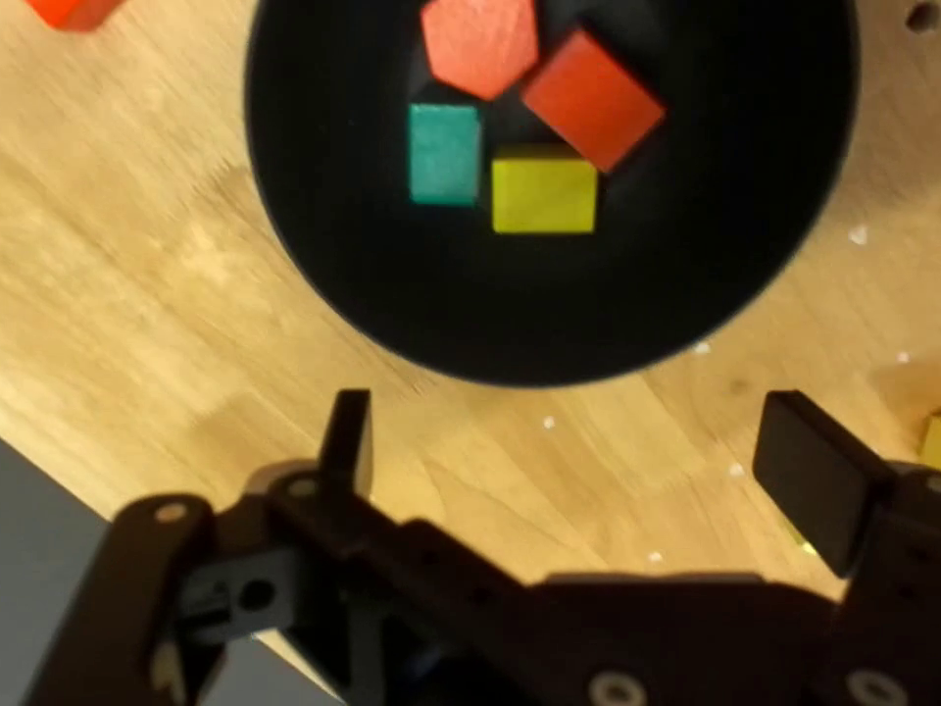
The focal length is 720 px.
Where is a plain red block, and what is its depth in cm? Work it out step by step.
Location: (594, 100)
Endpoints: (549, 62), (636, 144)
Apparent size = √((636 - 549)² + (144 - 62)²) = 120 px
Actual size ≈ 3.8 cm
Depth = focal length × actual size / apparent size = 720 × 3.8 / 120 = 22.8 cm
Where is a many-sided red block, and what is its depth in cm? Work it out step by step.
Location: (481, 43)
Endpoints: (425, 50), (537, 50)
Apparent size = 537 - 425 = 112 px
Actual size ≈ 3.5 cm
Depth = focal length × actual size / apparent size = 720 × 3.5 / 112 = 22.5 cm
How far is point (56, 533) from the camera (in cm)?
61.3
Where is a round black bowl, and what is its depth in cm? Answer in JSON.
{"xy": [537, 305], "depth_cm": 27.7}
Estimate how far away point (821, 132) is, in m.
0.199
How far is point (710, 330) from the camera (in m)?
0.228
